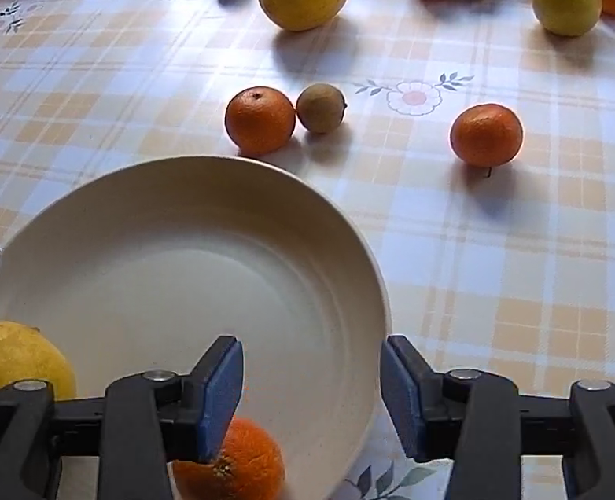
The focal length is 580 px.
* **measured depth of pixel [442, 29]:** 36.2 centimetres
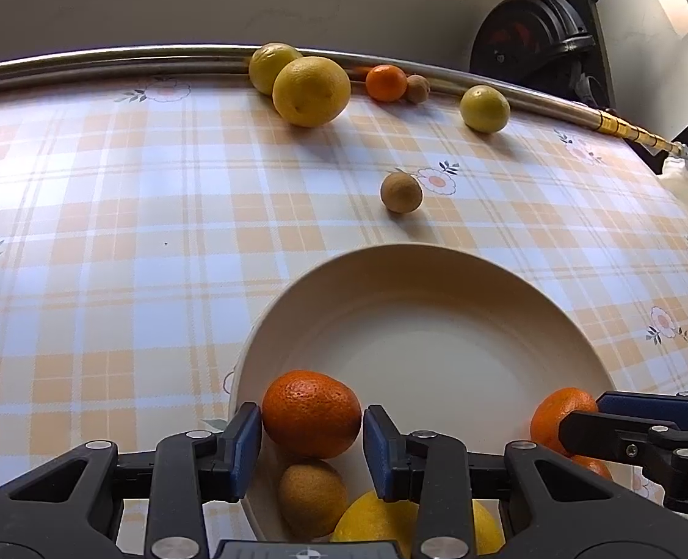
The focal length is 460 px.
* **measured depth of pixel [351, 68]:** 39.8 centimetres
